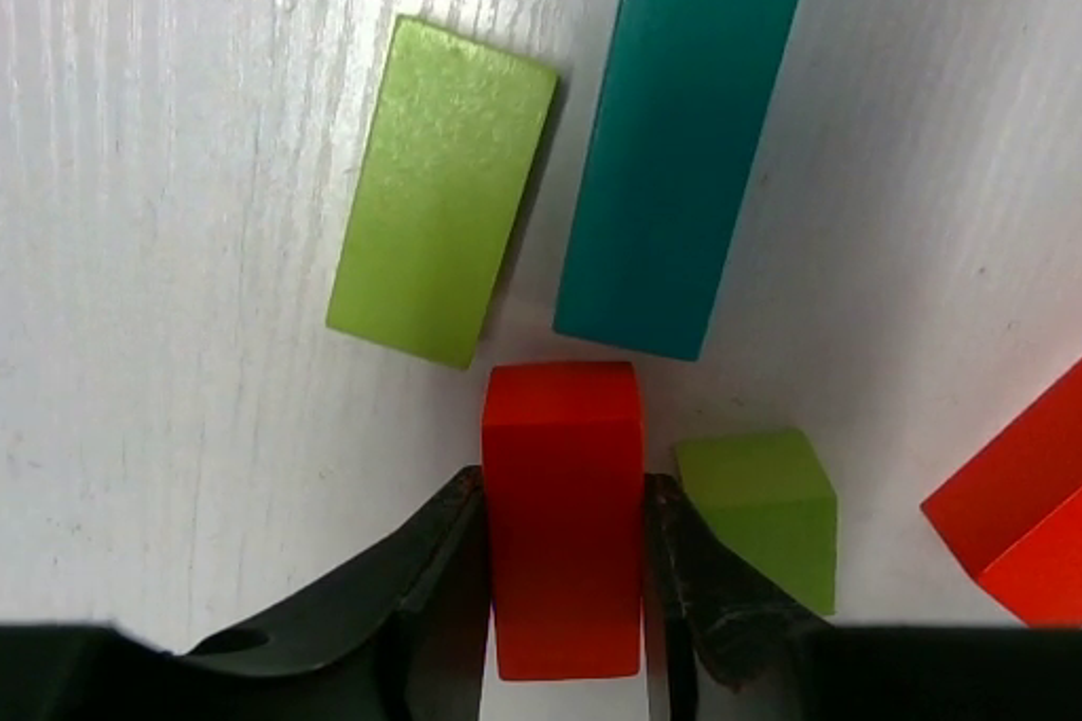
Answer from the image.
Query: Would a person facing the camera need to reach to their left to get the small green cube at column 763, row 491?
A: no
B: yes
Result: B: yes
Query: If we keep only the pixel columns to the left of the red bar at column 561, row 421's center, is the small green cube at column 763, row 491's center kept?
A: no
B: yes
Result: A: no
